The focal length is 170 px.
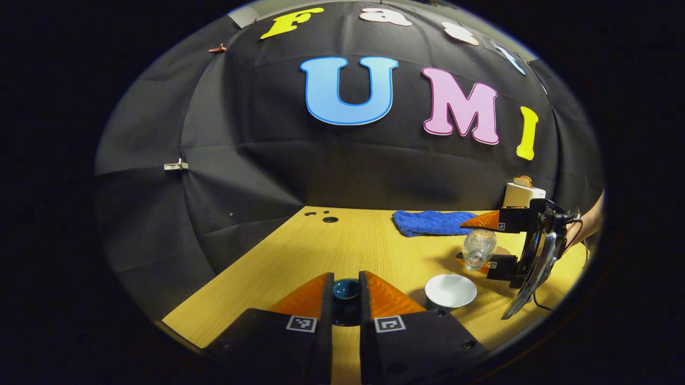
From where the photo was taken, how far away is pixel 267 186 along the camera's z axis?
2.092 ft

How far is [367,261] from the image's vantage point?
340 millimetres

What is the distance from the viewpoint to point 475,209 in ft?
1.932

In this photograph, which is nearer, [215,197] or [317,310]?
[317,310]

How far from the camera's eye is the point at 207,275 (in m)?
0.458

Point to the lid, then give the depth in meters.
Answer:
(346, 290), 0.114 meters

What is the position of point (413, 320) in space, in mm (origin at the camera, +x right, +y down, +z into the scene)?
(37, 73, 61)

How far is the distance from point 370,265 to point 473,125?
624mm

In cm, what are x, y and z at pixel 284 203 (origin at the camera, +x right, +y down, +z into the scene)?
(-23.8, 3.2, 67.9)

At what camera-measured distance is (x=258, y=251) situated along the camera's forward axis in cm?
35.3

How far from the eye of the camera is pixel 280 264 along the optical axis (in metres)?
0.311

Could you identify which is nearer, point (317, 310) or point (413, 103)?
point (317, 310)

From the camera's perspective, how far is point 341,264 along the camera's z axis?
0.327 m

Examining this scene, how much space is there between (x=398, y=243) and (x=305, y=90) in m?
0.603

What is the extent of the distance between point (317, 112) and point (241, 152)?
34.7 cm

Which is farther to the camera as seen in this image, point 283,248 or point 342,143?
point 342,143

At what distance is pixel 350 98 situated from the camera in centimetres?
46.1

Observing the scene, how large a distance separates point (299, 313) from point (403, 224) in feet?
1.525
